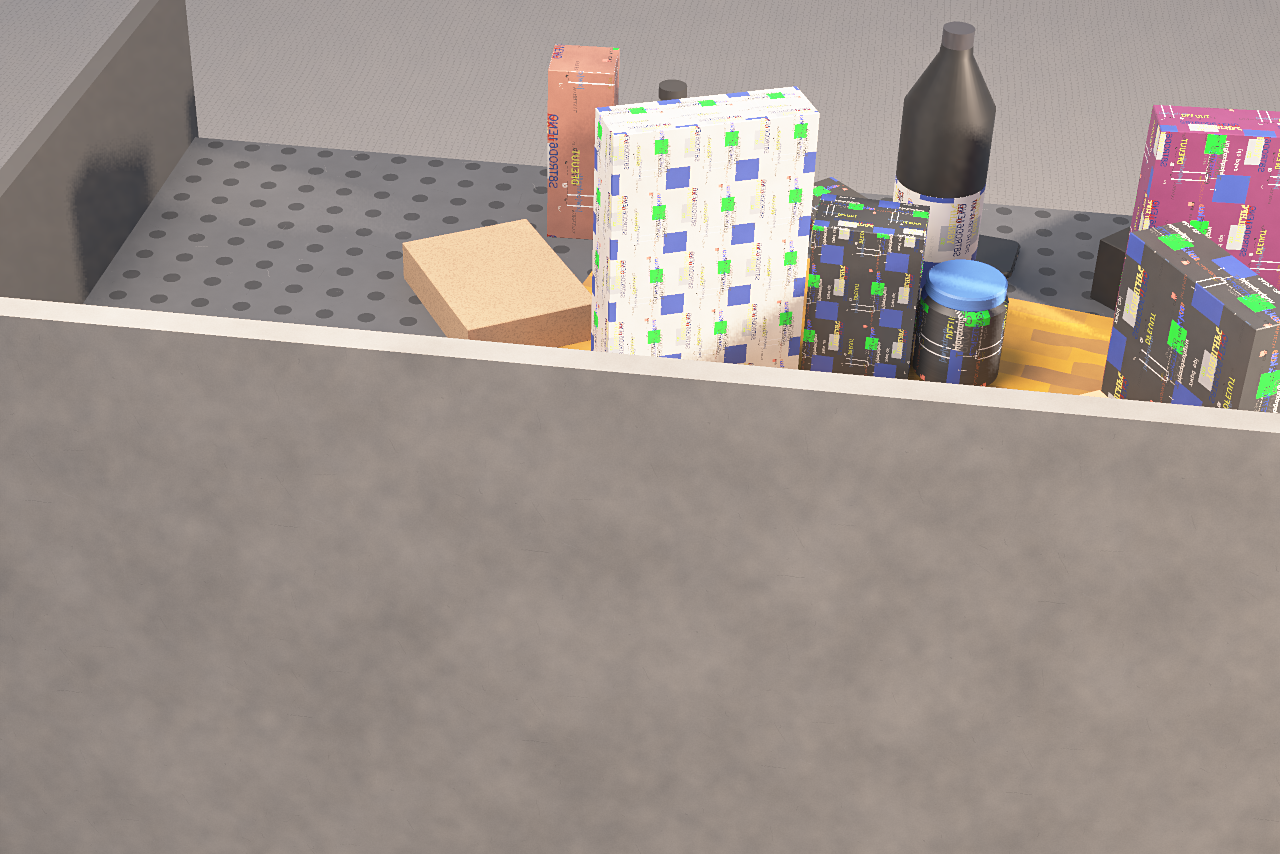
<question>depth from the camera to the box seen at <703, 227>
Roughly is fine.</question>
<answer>6ft</answer>
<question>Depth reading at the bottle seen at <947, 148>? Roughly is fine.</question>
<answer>6ft</answer>
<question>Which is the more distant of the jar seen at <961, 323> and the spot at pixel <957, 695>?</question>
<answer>the jar seen at <961, 323></answer>
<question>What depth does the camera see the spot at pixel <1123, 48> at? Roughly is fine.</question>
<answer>14ft</answer>
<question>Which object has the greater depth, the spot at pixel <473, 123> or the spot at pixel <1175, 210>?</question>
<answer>the spot at pixel <473, 123></answer>
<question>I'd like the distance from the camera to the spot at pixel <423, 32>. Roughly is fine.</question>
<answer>14ft</answer>
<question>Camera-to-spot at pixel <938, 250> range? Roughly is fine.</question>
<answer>7ft</answer>
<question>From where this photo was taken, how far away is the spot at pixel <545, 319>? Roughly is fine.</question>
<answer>7ft</answer>
